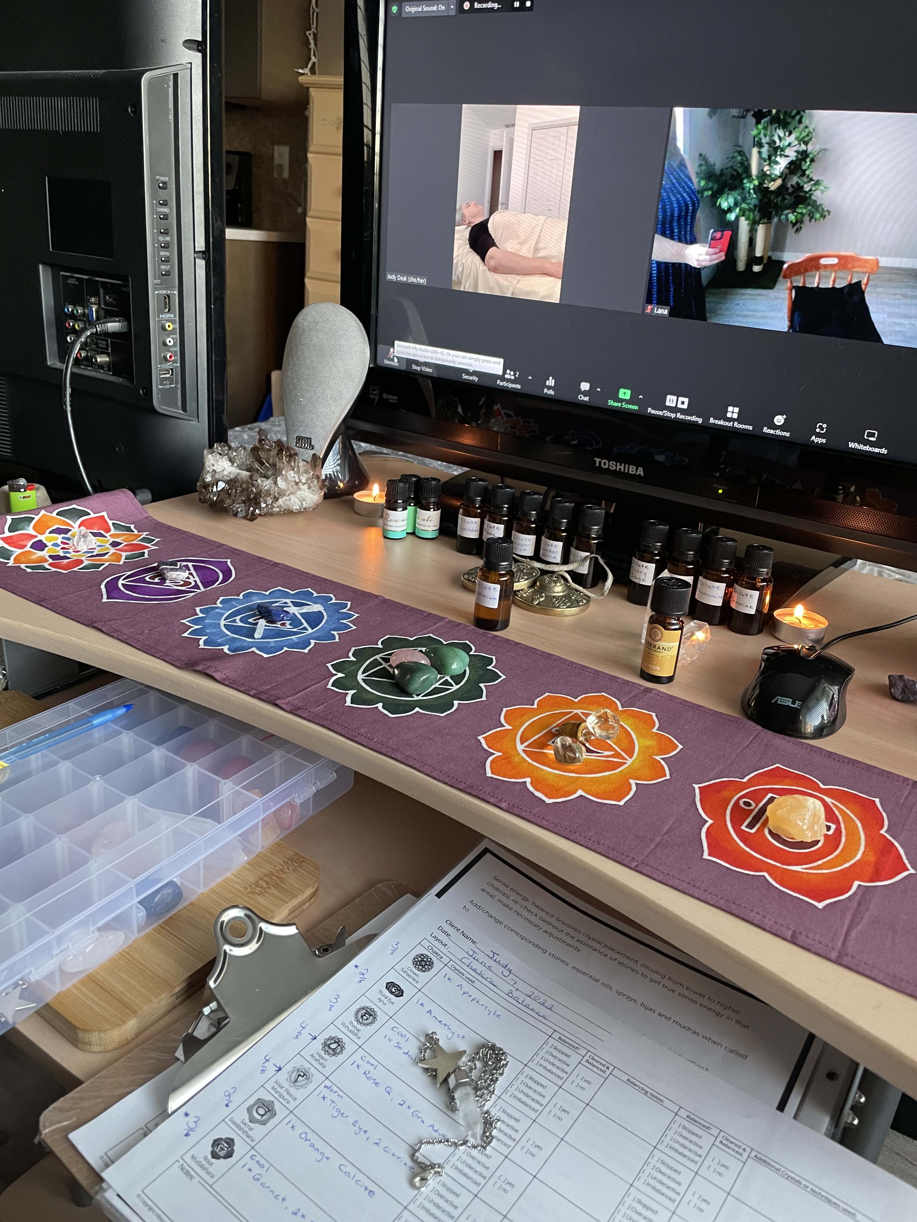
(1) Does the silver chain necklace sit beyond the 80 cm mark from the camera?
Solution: No.
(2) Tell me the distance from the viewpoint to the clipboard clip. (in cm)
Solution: About 64.9 cm.
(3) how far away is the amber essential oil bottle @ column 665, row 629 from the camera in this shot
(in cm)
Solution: Roughly 76.0 cm.
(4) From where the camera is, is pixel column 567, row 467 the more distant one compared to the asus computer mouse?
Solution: Yes.
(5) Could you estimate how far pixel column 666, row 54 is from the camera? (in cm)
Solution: It's 83.2 cm away.
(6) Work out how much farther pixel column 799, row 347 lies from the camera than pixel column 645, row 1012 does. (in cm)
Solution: Pixel column 799, row 347 is 14.4 cm farther back.
